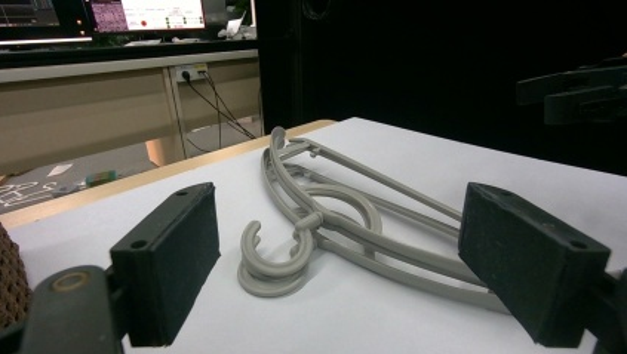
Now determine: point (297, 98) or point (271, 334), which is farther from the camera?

Between point (271, 334) and point (297, 98), the one that lies farther from the camera is point (297, 98).

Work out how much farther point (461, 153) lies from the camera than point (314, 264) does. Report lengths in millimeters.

The extra depth of point (461, 153) over point (314, 264) is 237 millimetres.

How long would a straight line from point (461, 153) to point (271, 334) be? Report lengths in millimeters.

As the crow flies, point (461, 153) to point (271, 334) is 442 millimetres.

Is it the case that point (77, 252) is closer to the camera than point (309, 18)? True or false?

true

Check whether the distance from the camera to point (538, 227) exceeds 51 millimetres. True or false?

true

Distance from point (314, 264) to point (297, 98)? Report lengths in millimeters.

In the real scene, point (297, 98) and point (314, 264) are separated by 1373 millimetres, point to point.

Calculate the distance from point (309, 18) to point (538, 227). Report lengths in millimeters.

Between point (309, 18) and point (538, 227), the distance is 1517 millimetres.

